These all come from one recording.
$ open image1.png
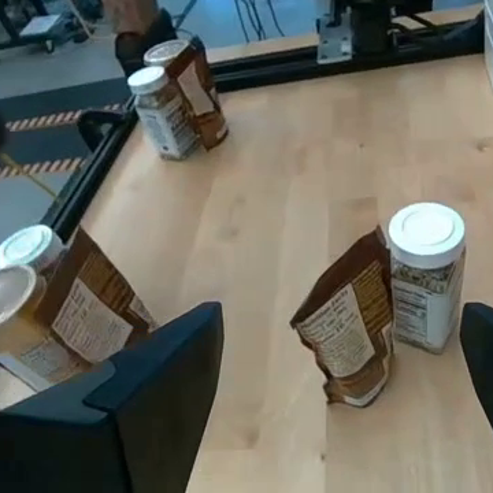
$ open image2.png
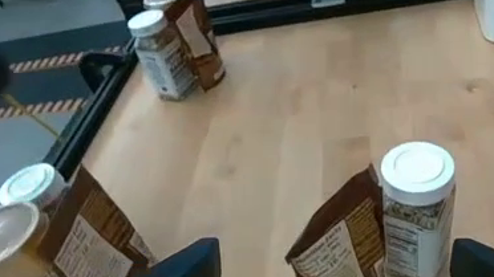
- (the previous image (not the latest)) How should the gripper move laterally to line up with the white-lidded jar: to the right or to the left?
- Right
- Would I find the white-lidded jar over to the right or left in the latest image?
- Right
